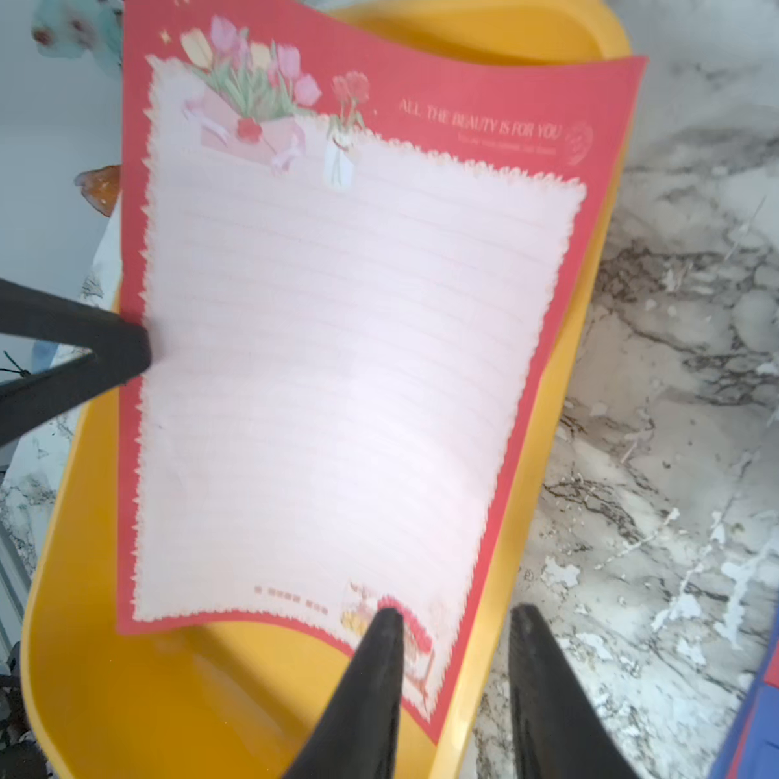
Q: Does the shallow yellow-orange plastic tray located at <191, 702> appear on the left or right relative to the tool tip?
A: left
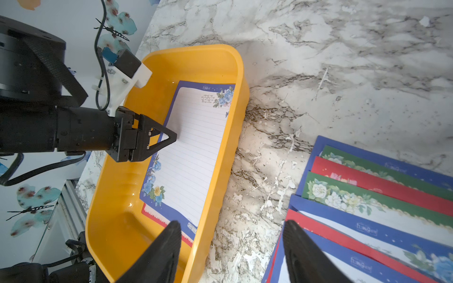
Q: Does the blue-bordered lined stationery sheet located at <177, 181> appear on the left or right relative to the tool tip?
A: left
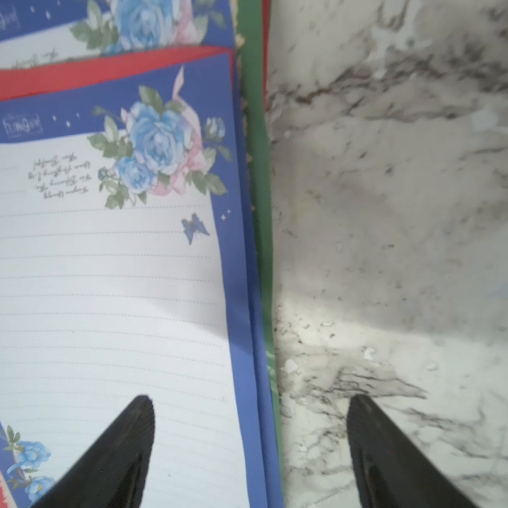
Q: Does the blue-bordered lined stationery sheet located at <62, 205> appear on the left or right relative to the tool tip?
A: left
